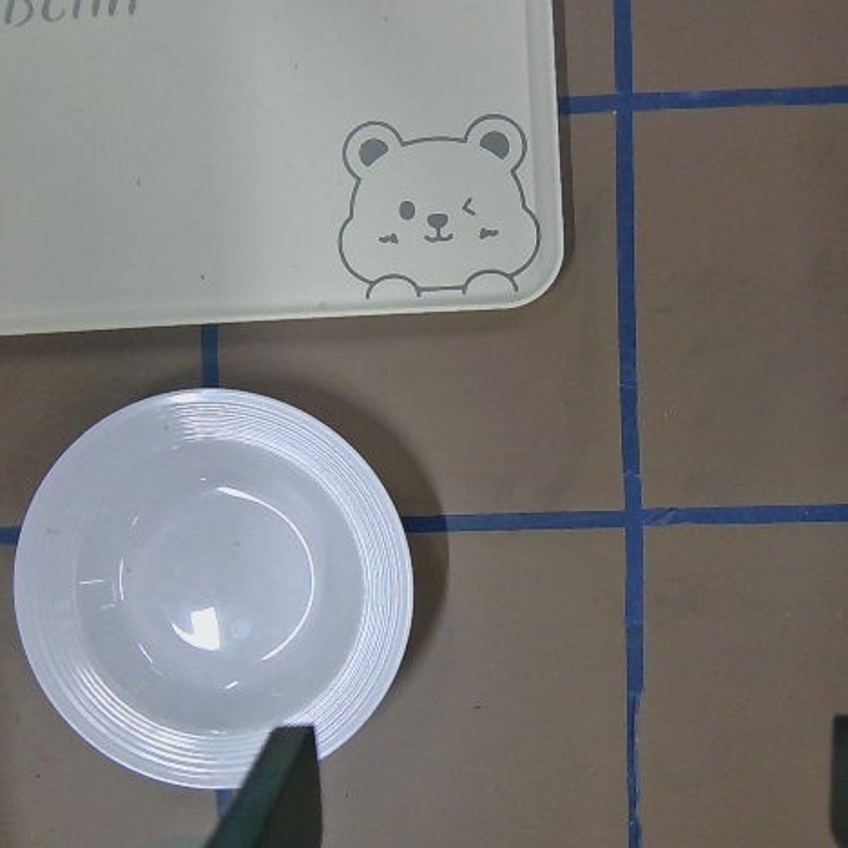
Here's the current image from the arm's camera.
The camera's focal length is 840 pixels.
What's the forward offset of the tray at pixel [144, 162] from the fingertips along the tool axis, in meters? approx. 0.339 meters
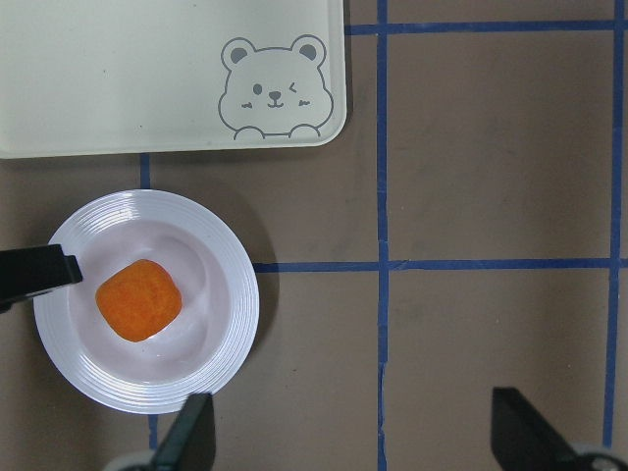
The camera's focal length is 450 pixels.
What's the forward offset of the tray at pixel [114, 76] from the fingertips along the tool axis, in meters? approx. 0.314 meters
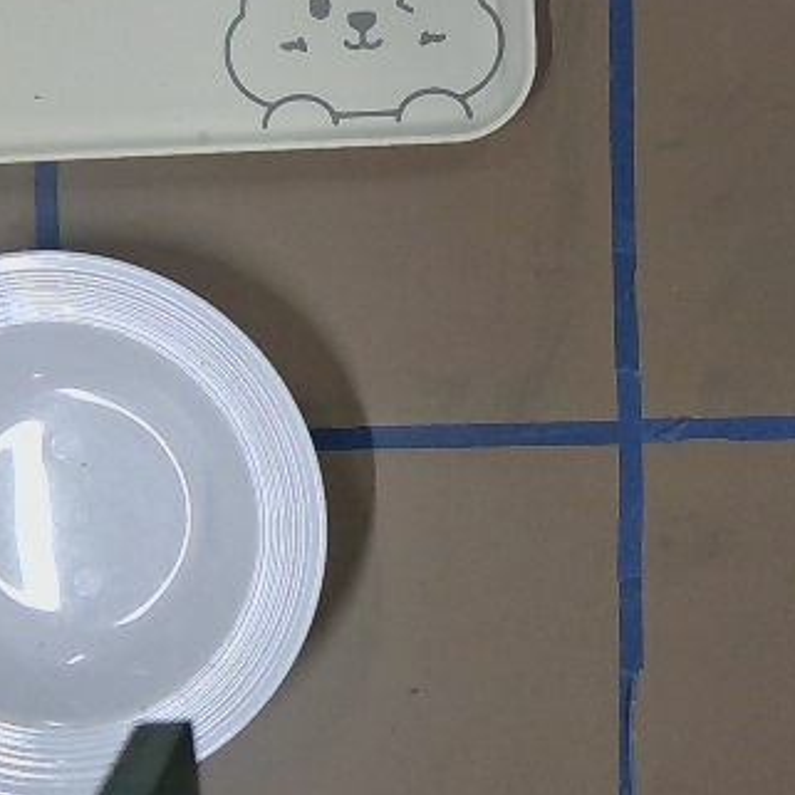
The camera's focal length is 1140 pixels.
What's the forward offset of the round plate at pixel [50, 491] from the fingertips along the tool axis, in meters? approx. 0.319 meters
